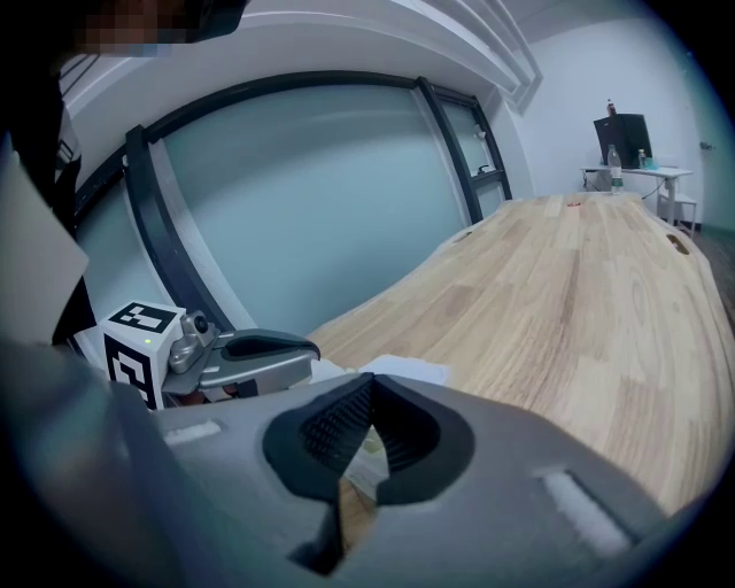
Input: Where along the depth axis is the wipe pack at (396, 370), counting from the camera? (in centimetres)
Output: 18.6 centimetres
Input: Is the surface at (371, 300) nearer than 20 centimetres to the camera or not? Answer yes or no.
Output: no
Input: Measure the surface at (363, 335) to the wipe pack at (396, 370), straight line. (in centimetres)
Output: 16.7 centimetres
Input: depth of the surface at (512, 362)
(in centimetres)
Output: 16.3 centimetres
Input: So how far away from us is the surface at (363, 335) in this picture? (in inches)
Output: 13.7 inches
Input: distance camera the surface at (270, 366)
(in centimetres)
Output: 12.5 centimetres
